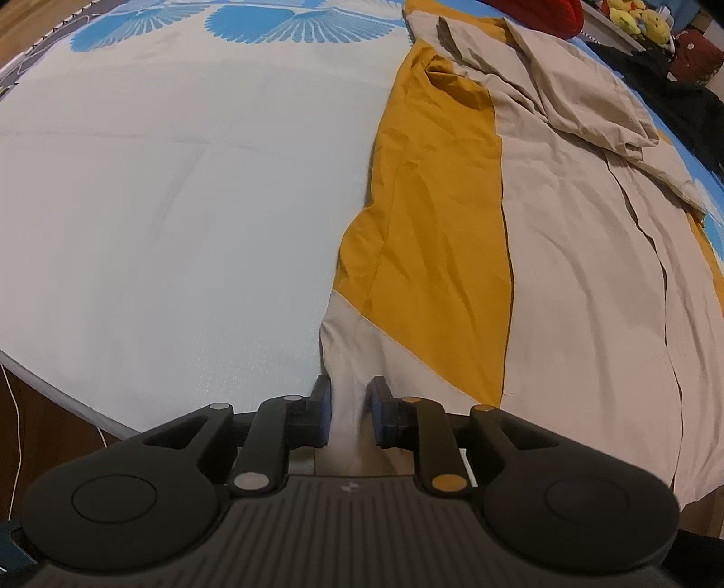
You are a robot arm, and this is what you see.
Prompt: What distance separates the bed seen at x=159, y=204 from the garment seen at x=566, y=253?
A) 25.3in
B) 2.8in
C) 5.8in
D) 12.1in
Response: D) 12.1in

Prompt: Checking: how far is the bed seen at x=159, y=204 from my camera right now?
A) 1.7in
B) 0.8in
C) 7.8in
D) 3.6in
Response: C) 7.8in

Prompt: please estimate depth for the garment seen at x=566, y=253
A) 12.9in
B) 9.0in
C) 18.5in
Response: B) 9.0in

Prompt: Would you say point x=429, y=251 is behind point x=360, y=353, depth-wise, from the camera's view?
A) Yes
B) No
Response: A) Yes

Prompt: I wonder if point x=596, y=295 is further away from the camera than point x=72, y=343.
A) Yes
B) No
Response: A) Yes

